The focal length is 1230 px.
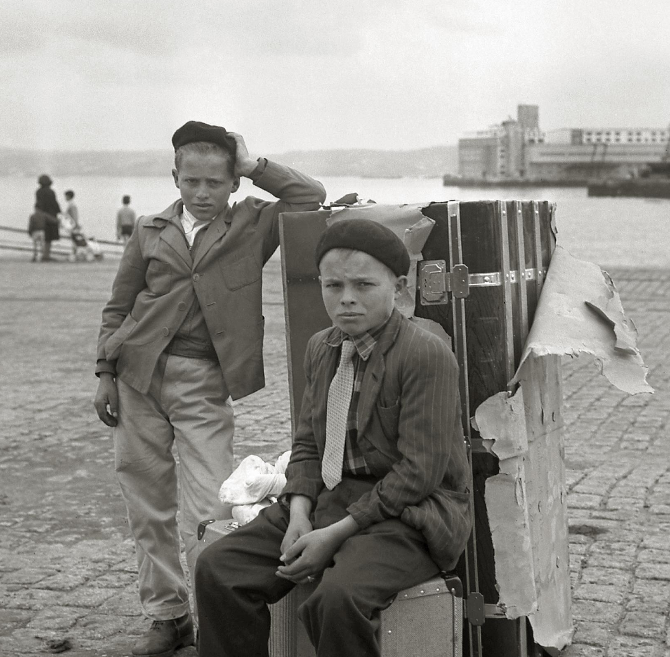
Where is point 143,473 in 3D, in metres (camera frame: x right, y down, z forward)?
(-0.67, 0.51, 4.31)

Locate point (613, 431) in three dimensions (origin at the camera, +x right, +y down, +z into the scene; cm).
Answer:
(193, 71, 840)

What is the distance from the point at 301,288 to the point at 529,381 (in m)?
0.81

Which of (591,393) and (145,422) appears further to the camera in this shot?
(591,393)

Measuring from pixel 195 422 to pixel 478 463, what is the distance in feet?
3.29

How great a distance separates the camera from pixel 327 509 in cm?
335

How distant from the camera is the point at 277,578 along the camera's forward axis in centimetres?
332

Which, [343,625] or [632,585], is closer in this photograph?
[343,625]

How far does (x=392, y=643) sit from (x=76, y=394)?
7.41m

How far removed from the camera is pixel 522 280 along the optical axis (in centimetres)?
392

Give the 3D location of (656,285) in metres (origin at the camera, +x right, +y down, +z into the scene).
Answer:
(5.72, -0.77, 21.70)

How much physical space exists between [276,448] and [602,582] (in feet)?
10.8

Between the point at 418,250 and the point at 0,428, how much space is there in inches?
224

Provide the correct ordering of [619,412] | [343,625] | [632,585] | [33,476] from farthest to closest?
[619,412], [33,476], [632,585], [343,625]

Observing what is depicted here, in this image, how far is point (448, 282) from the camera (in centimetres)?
380

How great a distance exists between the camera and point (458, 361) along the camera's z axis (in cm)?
385

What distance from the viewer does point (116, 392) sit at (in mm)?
4310

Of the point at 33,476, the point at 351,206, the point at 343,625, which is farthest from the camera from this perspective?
the point at 33,476

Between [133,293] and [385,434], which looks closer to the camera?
[385,434]

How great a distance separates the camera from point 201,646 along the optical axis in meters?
3.32

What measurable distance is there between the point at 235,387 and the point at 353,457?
0.93m

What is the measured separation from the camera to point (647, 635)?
4446 mm

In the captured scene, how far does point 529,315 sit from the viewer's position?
3973 mm
